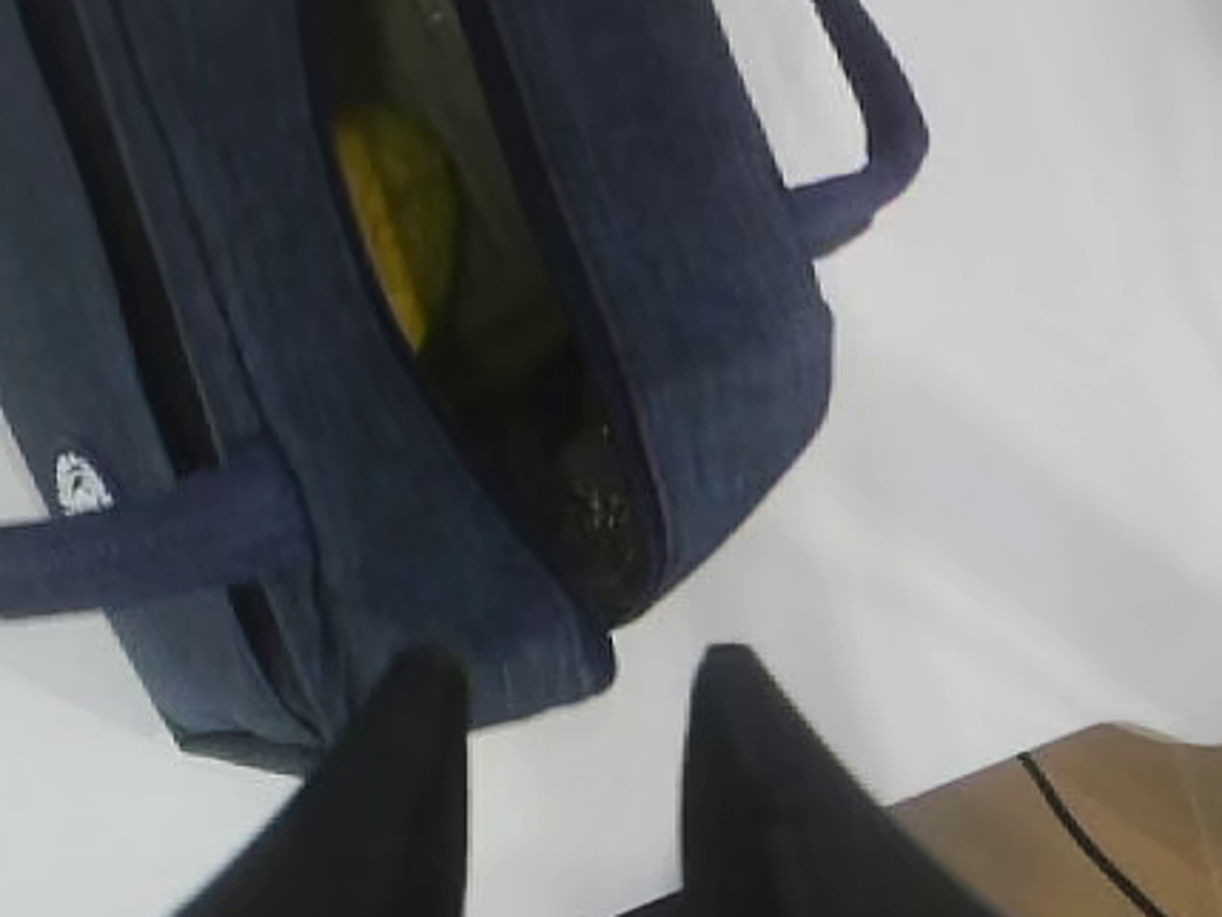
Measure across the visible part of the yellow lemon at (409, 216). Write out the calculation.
Physical size ≈ 4.9 cm
Endpoints: (374, 103), (440, 312)
Apparent size = √((440 − 374)² + (312 − 103)²) = 219 px
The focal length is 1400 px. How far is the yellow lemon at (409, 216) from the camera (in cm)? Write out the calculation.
Depth = focal length × physical size / apparent size = 1400 × 4.9 / 219 = 31.3 cm
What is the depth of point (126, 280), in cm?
23.2
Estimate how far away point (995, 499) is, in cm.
48.8
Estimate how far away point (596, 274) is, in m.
0.252
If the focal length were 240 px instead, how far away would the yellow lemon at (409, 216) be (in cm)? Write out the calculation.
Depth = focal length × physical size / apparent size = 240 × 4.9 / 219 = 5.4 cm
